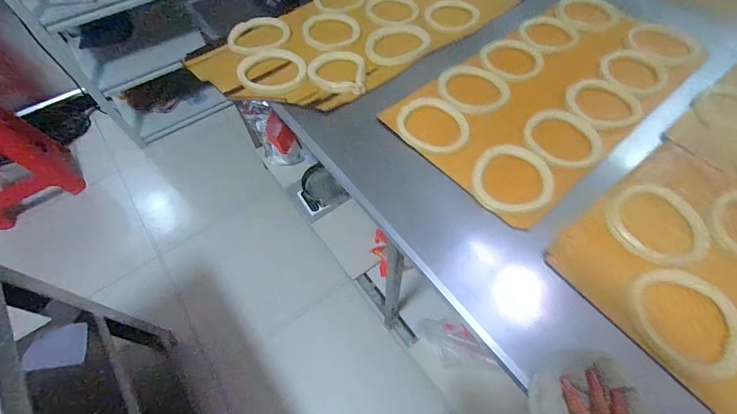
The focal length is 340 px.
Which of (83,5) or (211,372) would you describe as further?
(83,5)

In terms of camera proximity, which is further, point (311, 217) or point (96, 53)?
point (96, 53)

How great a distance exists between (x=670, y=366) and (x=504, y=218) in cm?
32.0

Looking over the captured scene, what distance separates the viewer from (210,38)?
1.110 m

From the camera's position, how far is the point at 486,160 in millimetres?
667

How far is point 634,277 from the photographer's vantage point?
1.801ft

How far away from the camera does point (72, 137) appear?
2028mm

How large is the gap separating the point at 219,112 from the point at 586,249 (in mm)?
2411

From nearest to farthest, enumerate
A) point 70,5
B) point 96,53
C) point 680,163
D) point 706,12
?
point 680,163, point 706,12, point 70,5, point 96,53

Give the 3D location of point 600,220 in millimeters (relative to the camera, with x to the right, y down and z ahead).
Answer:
(424, 25, 603)

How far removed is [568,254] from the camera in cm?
57.7

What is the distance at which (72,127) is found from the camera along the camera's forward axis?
199.7cm

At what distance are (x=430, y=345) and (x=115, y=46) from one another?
243.1 cm

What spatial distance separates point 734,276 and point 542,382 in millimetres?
450

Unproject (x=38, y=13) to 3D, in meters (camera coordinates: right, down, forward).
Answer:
(-1.540, -0.905, 1.636)

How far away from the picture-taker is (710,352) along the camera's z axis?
0.490 metres

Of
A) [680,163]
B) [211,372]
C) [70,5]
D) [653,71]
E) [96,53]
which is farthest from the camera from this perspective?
[96,53]

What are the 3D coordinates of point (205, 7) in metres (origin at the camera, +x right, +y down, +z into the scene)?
(-0.504, -0.619, 1.069)

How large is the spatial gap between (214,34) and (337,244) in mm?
888

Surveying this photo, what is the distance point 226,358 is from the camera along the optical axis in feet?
4.727

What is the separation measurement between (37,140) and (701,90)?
286.3cm

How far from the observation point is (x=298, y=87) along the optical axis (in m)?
0.855
